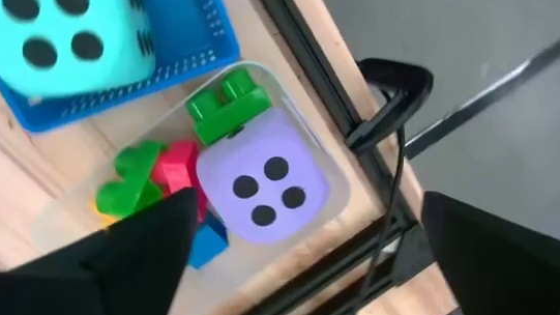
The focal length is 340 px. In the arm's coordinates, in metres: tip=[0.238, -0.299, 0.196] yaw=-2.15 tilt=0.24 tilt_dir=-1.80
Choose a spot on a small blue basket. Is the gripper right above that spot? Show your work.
Small blue basket: pixel (195, 41)
Spot straight below the gripper: (246, 112)
Offset right in the image: about -0.036 m
Offset up in the image: about 0.054 m
Image right, in the arm's axes = (cos(yaw), sin(yaw)) = (cos(-2.15), sin(-2.15)) = (-0.547, -0.837)
Image up, in the arm's axes = (-sin(yaw), cos(yaw)) = (0.837, -0.547)
Move = offset right * image right + offset up * image up = -0.036 * (-0.547, -0.837) + 0.054 * (0.837, -0.547) = (0.065, 0.001) m
New position = tip + move = (0.238, -0.299) + (0.065, 0.001) = (0.303, -0.298) m
Length of the move = sqrt(0.065^2 + 0.001^2) = 0.065 m
Lined up (within 0.02 m)? 0.065 >= 0.02, so no
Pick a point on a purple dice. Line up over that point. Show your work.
Purple dice: pixel (262, 178)
Spot straight below the gripper: (246, 112)
Offset right in the image: about 0.004 m
Offset up in the image: about -0.038 m
Image right, in the arm's axes = (cos(yaw), sin(yaw)) = (cos(-2.15), sin(-2.15)) = (-0.547, -0.837)
Image up, in the arm's axes = (-sin(yaw), cos(yaw)) = (0.837, -0.547)
Move = offset right * image right + offset up * image up = 0.004 * (-0.547, -0.837) + (-0.038) * (0.837, -0.547) = (-0.034, 0.017) m
New position = tip + move = (0.238, -0.299) + (-0.034, 0.017) = (0.204, -0.282) m
Length of the move = sqrt((-0.034)^2 + 0.017^2) = 0.038 m
Lined up before moving (within 0.02 m)? 0.038 >= 0.02, so no
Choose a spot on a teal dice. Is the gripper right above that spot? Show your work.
Teal dice: pixel (55, 7)
Spot straight below the gripper: (246, 112)
Offset right in the image: about -0.109 m
Offset up in the image: about 0.070 m
Image right, in the arm's axes = (cos(yaw), sin(yaw)) = (cos(-2.15), sin(-2.15)) = (-0.547, -0.837)
Image up, in the arm's axes = (-sin(yaw), cos(yaw)) = (0.837, -0.547)
Move = offset right * image right + offset up * image up = -0.109 * (-0.547, -0.837) + 0.070 * (0.837, -0.547) = (0.118, 0.053) m
New position = tip + move = (0.238, -0.299) + (0.118, 0.053) = (0.356, -0.246) m
Length of the move = sqrt(0.118^2 + 0.053^2) = 0.129 m
Lined up (within 0.02 m)? 0.129 >= 0.02, so no
